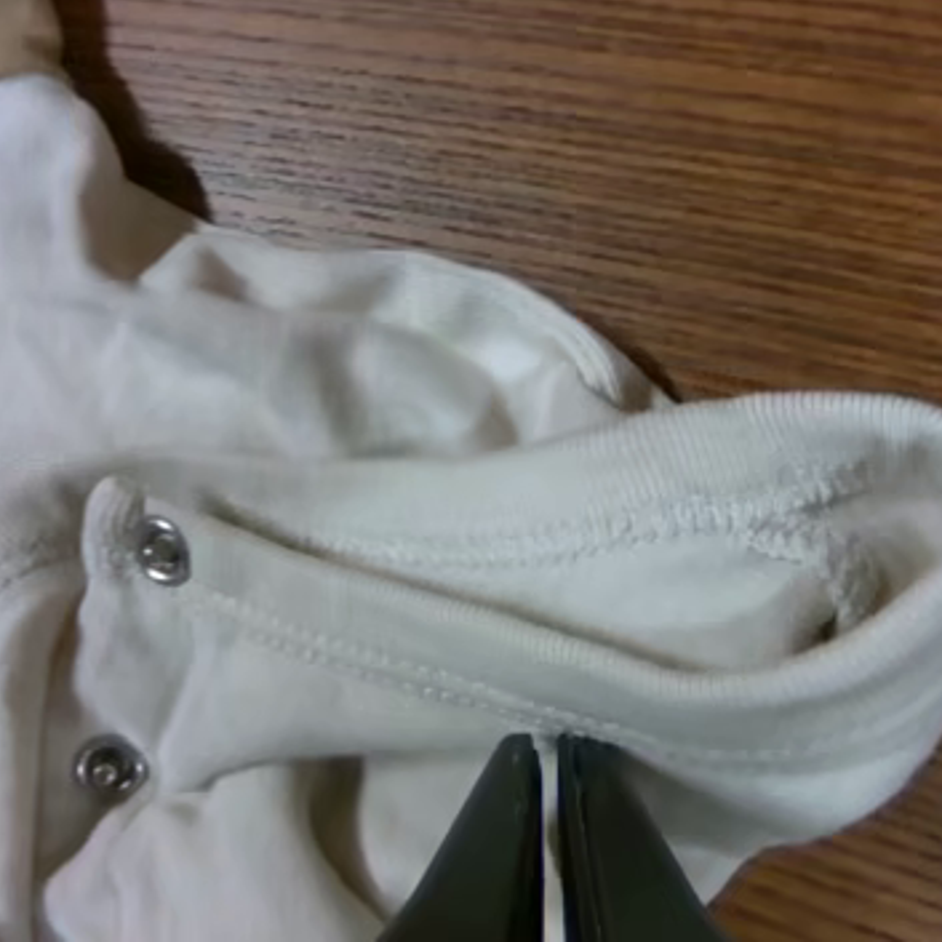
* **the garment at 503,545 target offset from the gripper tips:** 8 mm left; 15 mm up; 25 mm forward
